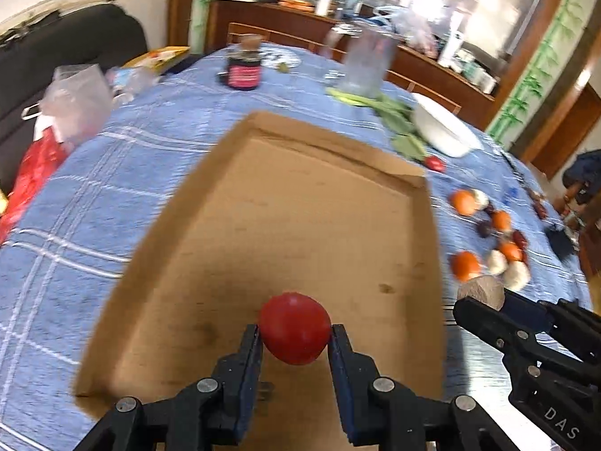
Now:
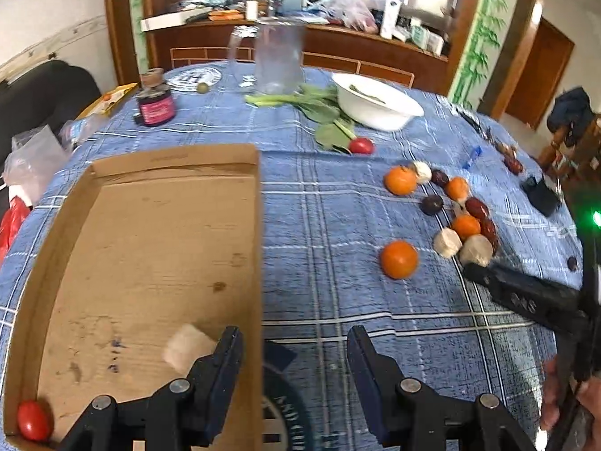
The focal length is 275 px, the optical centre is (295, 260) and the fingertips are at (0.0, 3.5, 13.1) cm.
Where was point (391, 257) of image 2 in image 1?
[462, 263]
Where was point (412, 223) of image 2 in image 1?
[471, 240]
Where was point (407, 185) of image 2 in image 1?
[468, 207]
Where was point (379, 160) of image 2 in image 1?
[447, 180]
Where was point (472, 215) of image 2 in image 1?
[517, 245]
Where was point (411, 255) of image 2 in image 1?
[475, 265]
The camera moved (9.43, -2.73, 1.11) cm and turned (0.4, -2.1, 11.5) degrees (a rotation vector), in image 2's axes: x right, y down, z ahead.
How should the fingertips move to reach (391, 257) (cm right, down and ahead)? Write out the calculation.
Same point in image 1: (462, 263)
Lens distortion: too large to triangulate
Depth by eye ~ 21.8 cm
Right of the camera ~ 8.0 cm
Down from the camera ~ -0.2 cm
From the fingertips = (right, down, depth) - fingertips = (8.0, -0.2, 21.8) - (0.0, 3.5, 13.1) = (8.0, -3.7, 8.7) cm
Would the fingertips close on that exact spot? no
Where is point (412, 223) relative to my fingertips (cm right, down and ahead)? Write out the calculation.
Same point in image 1: (471, 240)
Lens distortion: too large to triangulate
Depth by eye ~ 26.9 cm
Right of the camera ~ 12.3 cm
Down from the camera ~ -3.8 cm
From the fingertips = (right, down, depth) - fingertips = (12.3, -3.8, 26.9) - (0.0, 3.5, 13.1) = (12.3, -7.3, 13.8) cm
Would the fingertips close on that exact spot? no
